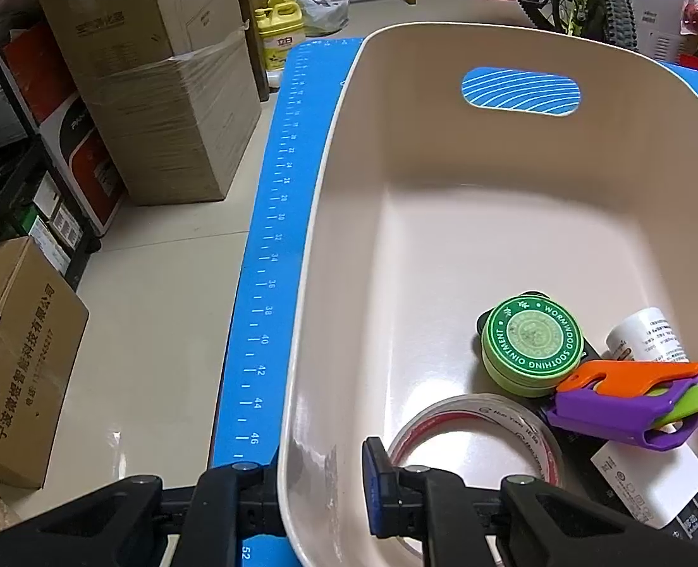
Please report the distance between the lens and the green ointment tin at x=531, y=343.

About 203 mm.

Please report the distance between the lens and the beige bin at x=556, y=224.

About 297 mm.

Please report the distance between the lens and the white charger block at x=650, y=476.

About 150 mm.

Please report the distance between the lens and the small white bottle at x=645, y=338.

About 202 mm.

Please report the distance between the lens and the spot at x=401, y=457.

About 205 mm.

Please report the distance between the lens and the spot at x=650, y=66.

About 229 mm.

